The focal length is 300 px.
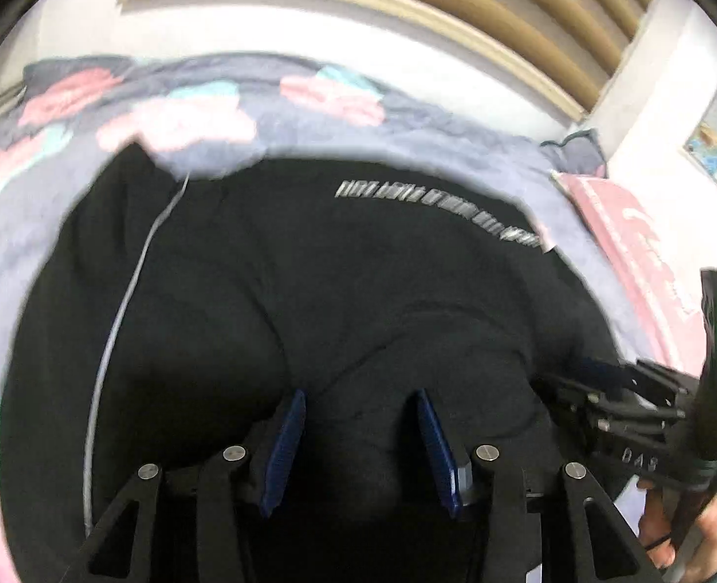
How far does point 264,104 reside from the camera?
0.419 meters

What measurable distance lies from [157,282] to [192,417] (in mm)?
68

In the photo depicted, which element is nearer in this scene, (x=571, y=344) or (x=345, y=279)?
(x=345, y=279)

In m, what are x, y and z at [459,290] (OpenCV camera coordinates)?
(0.055, -0.001, 0.160)

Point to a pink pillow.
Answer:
(631, 244)

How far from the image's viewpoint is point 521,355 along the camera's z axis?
15.7cm

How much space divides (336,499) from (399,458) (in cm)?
3.0

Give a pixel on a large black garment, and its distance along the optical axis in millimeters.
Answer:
(320, 284), 145 millimeters

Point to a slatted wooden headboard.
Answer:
[518,23]

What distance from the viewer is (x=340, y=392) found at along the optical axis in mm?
122

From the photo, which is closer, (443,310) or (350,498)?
(350,498)

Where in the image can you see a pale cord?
(125, 300)

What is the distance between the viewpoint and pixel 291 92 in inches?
18.96

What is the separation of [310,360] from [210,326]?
4.6cm

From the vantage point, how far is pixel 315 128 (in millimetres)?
419

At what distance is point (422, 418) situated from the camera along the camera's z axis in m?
0.101

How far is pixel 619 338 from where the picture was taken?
375 mm

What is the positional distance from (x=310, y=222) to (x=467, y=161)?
0.514 meters

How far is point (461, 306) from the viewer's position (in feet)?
0.510

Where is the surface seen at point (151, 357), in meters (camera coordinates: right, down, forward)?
(-0.086, 0.026, 0.102)

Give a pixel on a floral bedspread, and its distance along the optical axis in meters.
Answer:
(183, 111), 0.334 meters

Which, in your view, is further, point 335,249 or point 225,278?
point 335,249
